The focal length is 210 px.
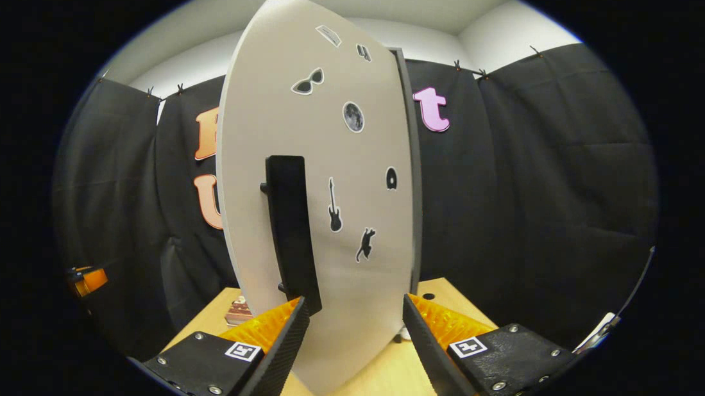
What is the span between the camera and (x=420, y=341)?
86 millimetres

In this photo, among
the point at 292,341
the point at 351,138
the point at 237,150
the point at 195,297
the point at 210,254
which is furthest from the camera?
the point at 210,254

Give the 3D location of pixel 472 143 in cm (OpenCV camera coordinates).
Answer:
(61.9, -32.8, 90.1)

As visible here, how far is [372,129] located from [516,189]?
0.940 meters

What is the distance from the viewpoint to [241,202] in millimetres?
141

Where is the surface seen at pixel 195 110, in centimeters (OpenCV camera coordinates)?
(-79.6, -51.9, 72.5)

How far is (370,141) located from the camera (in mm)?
284

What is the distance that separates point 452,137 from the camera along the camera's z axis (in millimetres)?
905

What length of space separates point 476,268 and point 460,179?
0.572 meters

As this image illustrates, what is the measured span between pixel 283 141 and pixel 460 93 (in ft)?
3.785

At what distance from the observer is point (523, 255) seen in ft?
2.379

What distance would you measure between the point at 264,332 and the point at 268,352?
0.021 m

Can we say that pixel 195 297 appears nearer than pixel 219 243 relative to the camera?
Yes

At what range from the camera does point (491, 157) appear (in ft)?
2.943

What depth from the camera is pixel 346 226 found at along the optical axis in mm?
244

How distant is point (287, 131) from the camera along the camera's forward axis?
0.567 ft

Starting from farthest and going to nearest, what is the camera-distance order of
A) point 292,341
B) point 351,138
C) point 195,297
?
point 195,297
point 351,138
point 292,341

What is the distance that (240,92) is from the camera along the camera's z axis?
0.129 metres

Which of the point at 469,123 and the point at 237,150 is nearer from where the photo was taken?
the point at 237,150

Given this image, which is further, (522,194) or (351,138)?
(522,194)

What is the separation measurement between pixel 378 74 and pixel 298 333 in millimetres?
419

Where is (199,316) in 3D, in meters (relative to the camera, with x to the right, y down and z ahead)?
(-0.606, 0.524, 0.506)

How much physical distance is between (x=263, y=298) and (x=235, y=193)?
0.105 m
